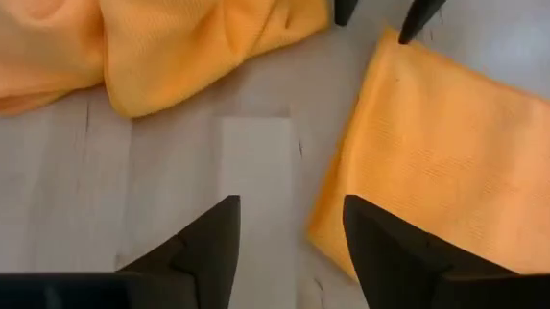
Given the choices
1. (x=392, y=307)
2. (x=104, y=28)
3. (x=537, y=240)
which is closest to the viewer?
(x=392, y=307)

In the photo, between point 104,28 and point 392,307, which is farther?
point 104,28

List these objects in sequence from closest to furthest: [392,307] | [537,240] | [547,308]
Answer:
[547,308] → [392,307] → [537,240]

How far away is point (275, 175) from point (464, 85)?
143 millimetres

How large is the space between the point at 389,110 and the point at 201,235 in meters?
0.158

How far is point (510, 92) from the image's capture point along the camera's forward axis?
0.213 m

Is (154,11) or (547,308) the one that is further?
(154,11)

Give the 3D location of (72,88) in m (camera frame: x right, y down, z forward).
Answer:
(-0.117, -0.038, 0.175)

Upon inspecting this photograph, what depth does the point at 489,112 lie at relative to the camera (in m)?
0.206

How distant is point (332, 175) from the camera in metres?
0.180

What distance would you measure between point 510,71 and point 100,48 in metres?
0.266

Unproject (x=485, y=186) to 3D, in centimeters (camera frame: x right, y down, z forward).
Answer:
(12.7, 1.9, 18.8)

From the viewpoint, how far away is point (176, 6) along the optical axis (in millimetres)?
161

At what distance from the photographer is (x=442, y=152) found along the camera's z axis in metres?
0.191

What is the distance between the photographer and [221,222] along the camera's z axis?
0.081m

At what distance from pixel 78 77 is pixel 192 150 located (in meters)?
0.074

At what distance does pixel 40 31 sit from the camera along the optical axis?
0.484 ft

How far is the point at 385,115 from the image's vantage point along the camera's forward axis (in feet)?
0.635

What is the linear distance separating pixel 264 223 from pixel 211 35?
0.110 metres

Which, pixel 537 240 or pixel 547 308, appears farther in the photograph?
pixel 537 240

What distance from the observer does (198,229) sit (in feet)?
0.250

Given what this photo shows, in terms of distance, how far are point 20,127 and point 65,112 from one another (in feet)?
0.080

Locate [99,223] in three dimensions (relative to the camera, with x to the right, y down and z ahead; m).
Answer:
(-0.091, 0.036, 0.159)
